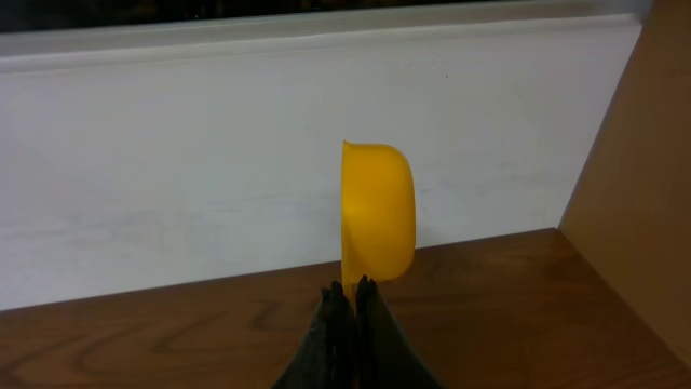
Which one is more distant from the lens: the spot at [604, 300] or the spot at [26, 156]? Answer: the spot at [604, 300]
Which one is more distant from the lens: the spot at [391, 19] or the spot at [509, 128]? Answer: the spot at [509, 128]
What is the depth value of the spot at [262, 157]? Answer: 45.8 centimeters
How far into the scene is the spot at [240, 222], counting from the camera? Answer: 51.6 centimeters
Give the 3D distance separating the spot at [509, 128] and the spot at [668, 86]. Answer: 18.0 centimeters
